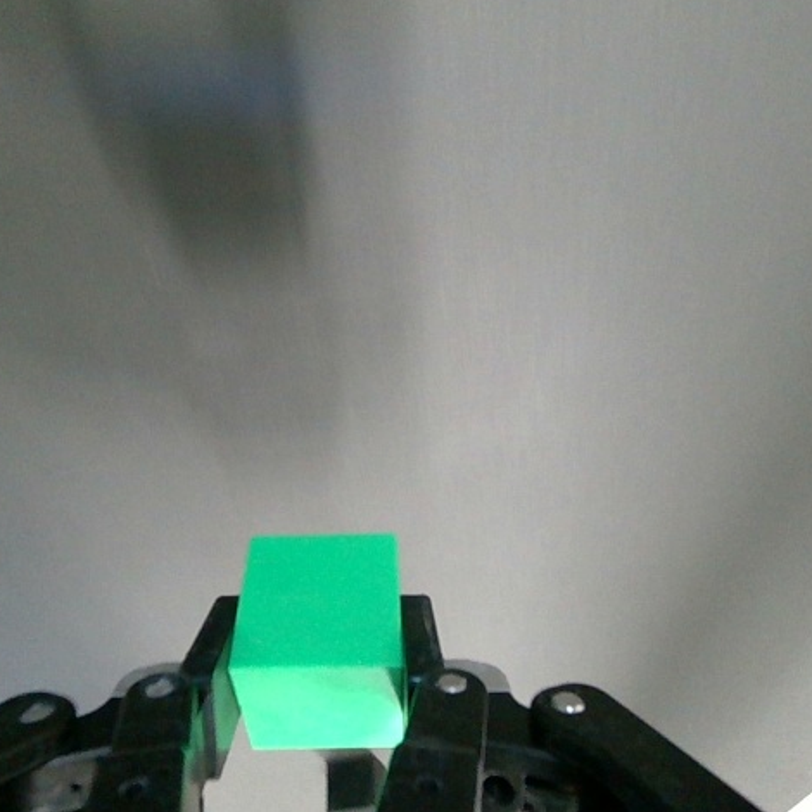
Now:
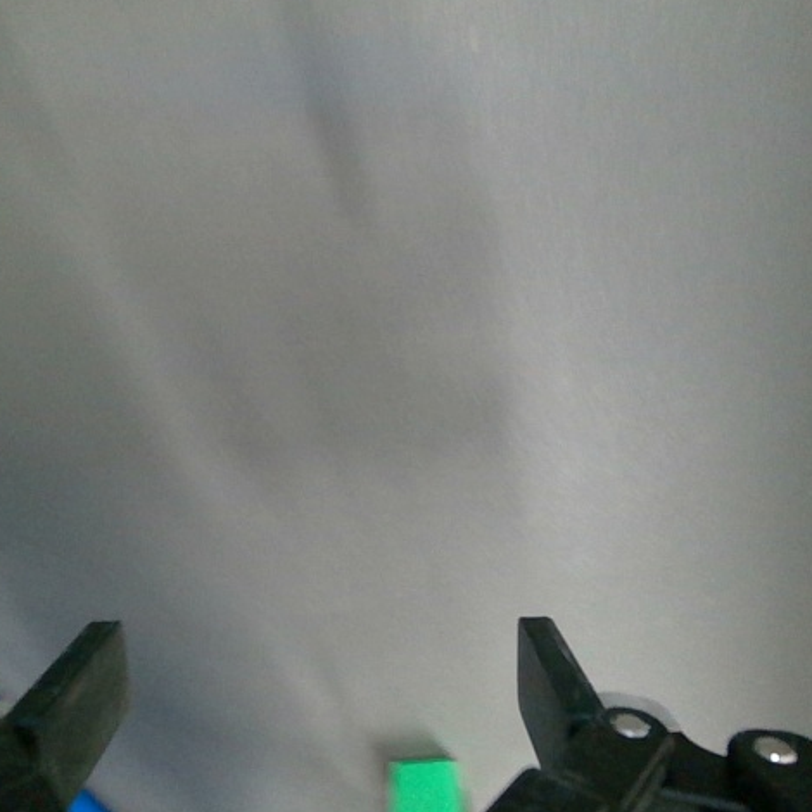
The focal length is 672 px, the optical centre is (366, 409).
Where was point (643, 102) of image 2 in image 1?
[643, 443]
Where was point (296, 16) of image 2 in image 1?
[395, 354]
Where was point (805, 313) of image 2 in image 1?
[704, 560]
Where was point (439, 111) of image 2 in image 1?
[491, 427]
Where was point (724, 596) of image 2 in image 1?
hidden
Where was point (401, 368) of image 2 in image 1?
[402, 562]
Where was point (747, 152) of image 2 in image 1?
[701, 478]
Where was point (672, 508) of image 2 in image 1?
[574, 647]
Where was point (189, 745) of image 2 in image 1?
hidden
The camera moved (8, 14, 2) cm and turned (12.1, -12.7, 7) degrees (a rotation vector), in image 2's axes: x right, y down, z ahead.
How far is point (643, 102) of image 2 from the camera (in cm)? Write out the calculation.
Match in image 1: (643, 443)
Lens distortion: small
Corrected for the turn = (643, 443) rotated by (-12.1, 12.7, -7) degrees = (863, 553)
Disparity in y = 553 - 102 = 451 px
Pixels from centre = 553 - 409 = 144 px
Depth = (focal length · move down - pixels from centre · move ahead) / disparity = (672 · 14 - 144 · 2) / 451 = (9408 - 288) / 451 = 9120 / 451 = 20.2 cm
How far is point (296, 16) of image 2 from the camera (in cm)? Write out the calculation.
Match in image 1: (395, 354)
Lens distortion: small
Corrected for the turn = (395, 354) rotated by (-12.1, 12.7, -7) degrees = (550, 485)
Disparity in y = 485 - 16 = 469 px
Pixels from centre = 485 - 409 = 76 px
Depth = (focal length · move down - pixels from centre · move ahead) / disparity = (672 · 14 - 76 · 2) / 469 = (9408 - 152) / 469 = 9256 / 469 = 19.7 cm
